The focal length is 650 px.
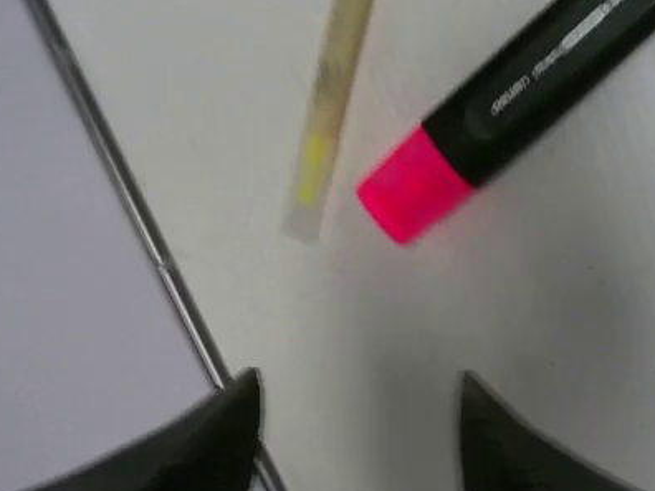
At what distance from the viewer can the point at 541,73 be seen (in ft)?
0.595

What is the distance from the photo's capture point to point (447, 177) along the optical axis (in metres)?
0.200

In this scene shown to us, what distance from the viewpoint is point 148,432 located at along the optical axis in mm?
313

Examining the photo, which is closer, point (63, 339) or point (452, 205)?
point (452, 205)

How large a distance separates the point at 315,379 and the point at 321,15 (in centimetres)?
13.5

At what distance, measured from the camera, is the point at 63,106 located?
0.296 meters

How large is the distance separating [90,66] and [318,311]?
142mm

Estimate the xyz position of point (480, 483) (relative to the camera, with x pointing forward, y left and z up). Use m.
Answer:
(0.099, -0.024, -0.038)

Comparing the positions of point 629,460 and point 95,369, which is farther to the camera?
point 95,369

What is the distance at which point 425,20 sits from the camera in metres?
0.210

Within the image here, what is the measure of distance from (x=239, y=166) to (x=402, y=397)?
0.109m

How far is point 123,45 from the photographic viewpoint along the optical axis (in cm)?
27.5

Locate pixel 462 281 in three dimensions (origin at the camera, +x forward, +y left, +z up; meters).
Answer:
(0.219, -0.046, -0.013)

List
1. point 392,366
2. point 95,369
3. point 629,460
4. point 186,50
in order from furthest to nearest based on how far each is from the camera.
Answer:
1. point 95,369
2. point 186,50
3. point 392,366
4. point 629,460

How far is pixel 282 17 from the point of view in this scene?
23.6 centimetres

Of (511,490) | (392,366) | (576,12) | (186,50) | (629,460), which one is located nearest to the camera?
(511,490)

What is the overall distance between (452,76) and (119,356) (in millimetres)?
202

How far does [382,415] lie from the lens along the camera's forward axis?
0.246 metres

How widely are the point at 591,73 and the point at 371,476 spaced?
6.68 inches

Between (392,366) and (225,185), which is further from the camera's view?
(225,185)

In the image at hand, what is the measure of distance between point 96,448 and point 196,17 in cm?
21.8

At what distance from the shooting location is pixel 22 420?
365 millimetres

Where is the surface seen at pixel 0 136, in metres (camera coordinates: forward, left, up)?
(0.321, 0.151, 0.050)
